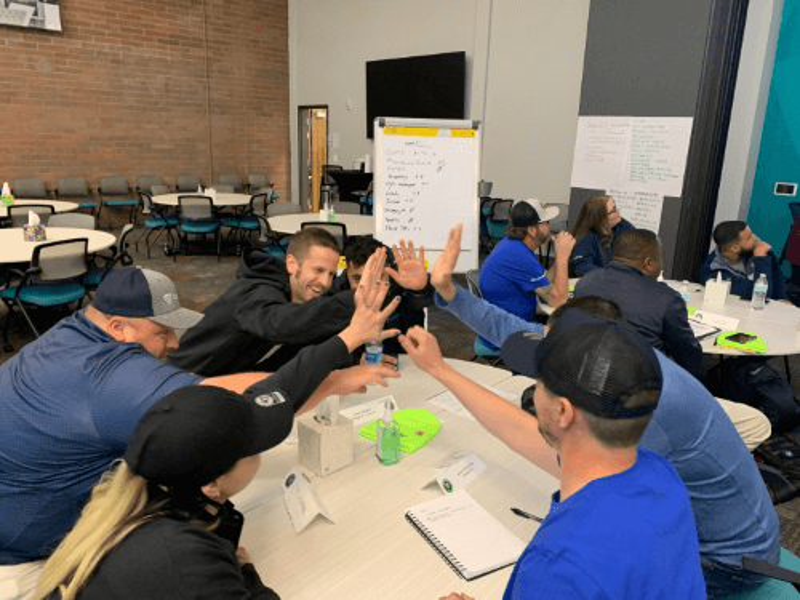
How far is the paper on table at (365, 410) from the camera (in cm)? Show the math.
Edge pixels: (342, 416), (394, 399)
Real span ≈ 20.3 cm
Apparent span = √((394 - 342)² + (416 - 399)²) = 55 px
Focal length ≈ 570 px
Distance = focal length · real span / apparent span = 570 · 20.3 / 55 = 210.4 cm
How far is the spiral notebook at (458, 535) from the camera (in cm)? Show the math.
Edge pixels: (432, 499), (502, 568)
Real span ≈ 25.0 cm
Apparent span = √((502 - 432)² + (568 - 499)²) = 98 px
Distance = focal length · real span / apparent span = 570 · 25.0 / 98 = 145.4 cm
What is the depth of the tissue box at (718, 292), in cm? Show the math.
Edge pixels: (704, 288), (729, 292)
Real span ≈ 16.6 cm
Apparent span = √((729 - 704)² + (292 - 288)²) = 25 px
Distance = focal length · real span / apparent span = 570 · 16.6 / 25 = 378.5 cm
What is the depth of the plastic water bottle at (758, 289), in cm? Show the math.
Edge pixels: (763, 273), (756, 310)
Real span ≈ 24.3 cm
Apparent span = √((763 - 756)² + (310 - 273)²) = 38 px
Distance = focal length · real span / apparent span = 570 · 24.3 / 38 = 364.5 cm
